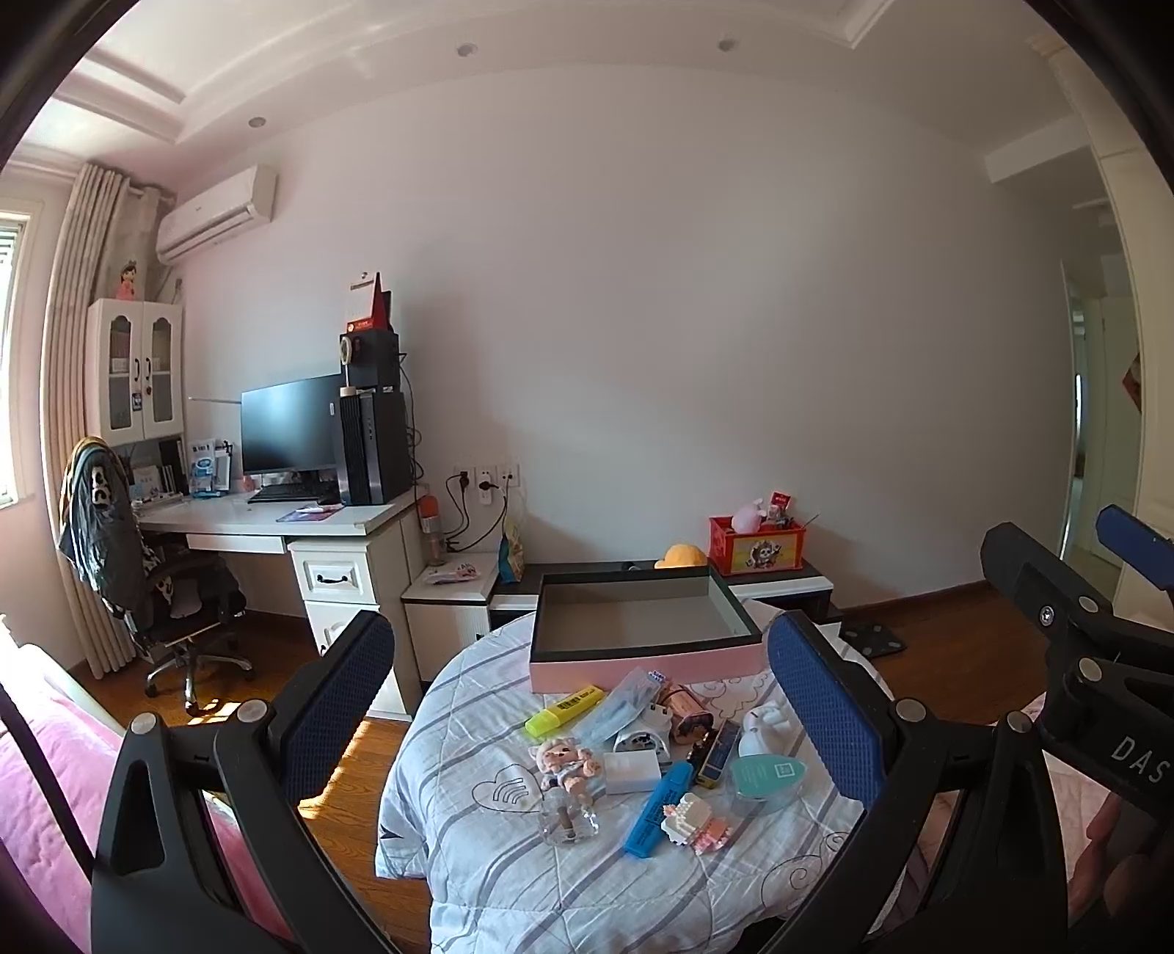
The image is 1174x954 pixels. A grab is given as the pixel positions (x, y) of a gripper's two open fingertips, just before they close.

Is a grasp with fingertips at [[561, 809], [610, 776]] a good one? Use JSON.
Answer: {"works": true}

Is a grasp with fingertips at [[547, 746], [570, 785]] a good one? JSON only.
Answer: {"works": false, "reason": "finger_hits_object"}

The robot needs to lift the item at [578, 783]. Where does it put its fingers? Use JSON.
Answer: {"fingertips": [[530, 762], [611, 782]]}

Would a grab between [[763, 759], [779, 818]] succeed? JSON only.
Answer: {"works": true}

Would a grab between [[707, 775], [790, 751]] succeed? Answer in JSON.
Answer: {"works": false, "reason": "slips"}

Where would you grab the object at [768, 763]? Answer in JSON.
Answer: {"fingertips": [[721, 781], [803, 796]]}

